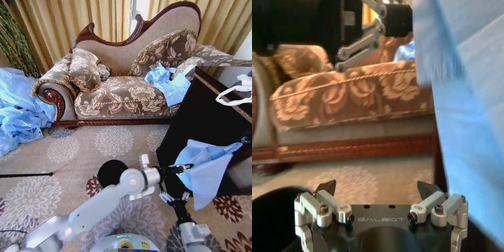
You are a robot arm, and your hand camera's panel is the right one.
The camera is separated from point (344, 107) by 0.912 meters.
The front-to-back separation from point (283, 109) back to point (295, 178) is 0.139 meters.
The nearer to the camera, of point (427, 93) and point (399, 44), is point (427, 93).
Of point (308, 162) and point (388, 52), the shallower in depth is point (308, 162).
The estimated distance from point (427, 93) to point (344, 107) is 0.440 meters.
